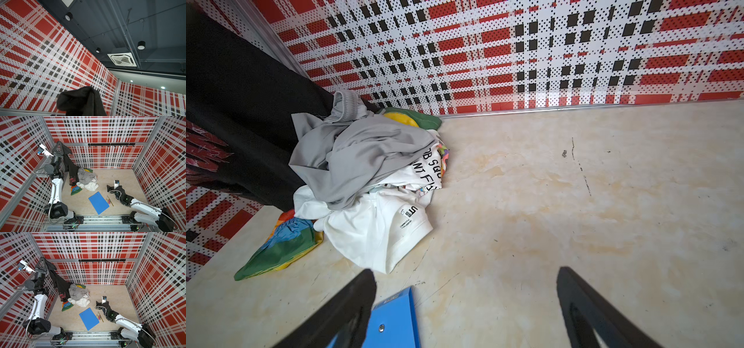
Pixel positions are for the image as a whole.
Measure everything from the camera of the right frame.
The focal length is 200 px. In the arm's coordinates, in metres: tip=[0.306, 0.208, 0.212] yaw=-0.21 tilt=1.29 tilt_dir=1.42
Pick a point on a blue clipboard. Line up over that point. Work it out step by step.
Blue clipboard: at (394, 322)
Going straight down, the gripper lands at: (504, 344)
Gap right in the picture ≈ -0.139 m
Gap up in the picture ≈ 0.026 m
Picture right, in the arm's axes = (cos(yaw), sin(yaw)) = (cos(-0.21), sin(-0.21)) = (0.978, -0.208)
Picture up, in the arm's axes = (-sin(yaw), cos(yaw)) = (0.208, 0.978)
Move = gap right × picture right + gap up × picture up = -0.139 × (0.978, -0.208) + 0.026 × (0.208, 0.978) = (-0.131, 0.054) m
Goal = tip + move = (0.306, 0.208) + (-0.131, 0.054) = (0.175, 0.262) m
Length of the move = √((-0.131)² + 0.054²) = 0.142 m
Lined up before the move (within 0.02 m)? 0.142 ≥ 0.02, so no
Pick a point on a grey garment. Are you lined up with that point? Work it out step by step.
Grey garment: at (355, 144)
Going straight down, the gripper lands at: (504, 344)
Gap right in the picture ≈ -0.218 m
Gap up in the picture ≈ 0.253 m
Picture right, in the arm's axes = (cos(yaw), sin(yaw)) = (cos(-0.21), sin(-0.21)) = (0.978, -0.208)
Picture up, in the arm's axes = (-sin(yaw), cos(yaw)) = (0.208, 0.978)
Move = gap right × picture right + gap up × picture up = -0.218 × (0.978, -0.208) + 0.253 × (0.208, 0.978) = (-0.161, 0.293) m
Goal = tip + move = (0.306, 0.208) + (-0.161, 0.293) = (0.145, 0.501) m
Length of the move = √((-0.161)² + 0.293²) = 0.334 m
Lined up (within 0.02 m)? 0.334 ≥ 0.02, so no
